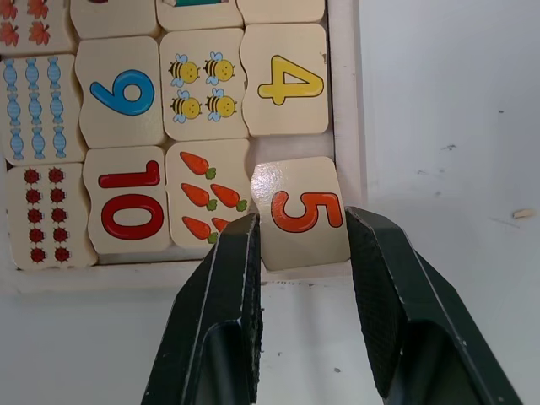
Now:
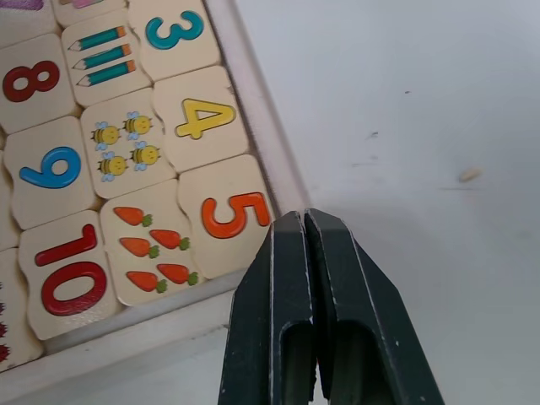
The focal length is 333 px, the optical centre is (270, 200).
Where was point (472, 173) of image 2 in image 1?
[525, 214]
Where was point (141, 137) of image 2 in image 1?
[220, 85]
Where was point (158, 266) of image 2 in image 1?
[213, 219]
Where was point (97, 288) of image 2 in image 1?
[153, 223]
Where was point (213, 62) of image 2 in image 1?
[315, 18]
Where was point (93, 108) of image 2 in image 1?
[175, 35]
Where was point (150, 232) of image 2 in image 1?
[212, 185]
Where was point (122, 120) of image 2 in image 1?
[204, 59]
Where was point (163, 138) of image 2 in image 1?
[243, 93]
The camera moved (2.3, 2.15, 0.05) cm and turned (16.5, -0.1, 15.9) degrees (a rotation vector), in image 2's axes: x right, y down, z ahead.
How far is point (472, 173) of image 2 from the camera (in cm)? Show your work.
In image 1: (525, 214)
Lens distortion: small
Without the rotation = (525, 214) rotated by (-16.5, 0.1, -15.9) degrees = (539, 238)
Shift in x = 539 - 472 = 67 px
Pixels from centre = 539 - 270 = 269 px
Depth = (focal length · move right - pixels from centre · move ahead) / shift = (333 · 2.3 - 269 · 0.05) / 67 = (765.9 - 13.45) / 67 = 752.45 / 67 = 11.2 cm
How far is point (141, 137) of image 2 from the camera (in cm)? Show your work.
In image 1: (220, 85)
Lens distortion: small
Without the rotation = (220, 85) rotated by (-16.5, 0.1, -15.9) degrees = (208, 201)
Shift in x = 208 - 141 = 67 px
Pixels from centre = 208 - 270 = -62 px
Depth = (focal length · move right - pixels from centre · move ahead) / shift = (333 · 2.3 - (-62) · 0.05) / 67 = (765.9 - (-3.1)) / 67 = 769 / 67 = 11.5 cm
